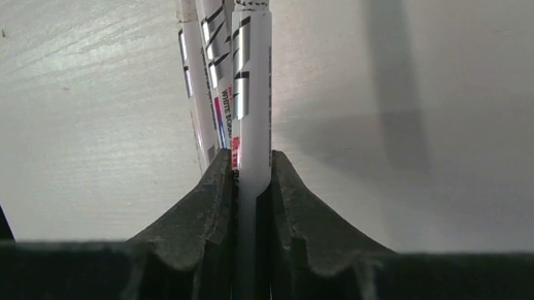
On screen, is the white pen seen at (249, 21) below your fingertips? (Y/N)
N.
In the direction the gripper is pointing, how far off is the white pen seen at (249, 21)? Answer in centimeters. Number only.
0.5
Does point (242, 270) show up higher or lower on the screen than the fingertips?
Lower.
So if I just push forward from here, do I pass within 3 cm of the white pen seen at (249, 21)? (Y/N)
N.
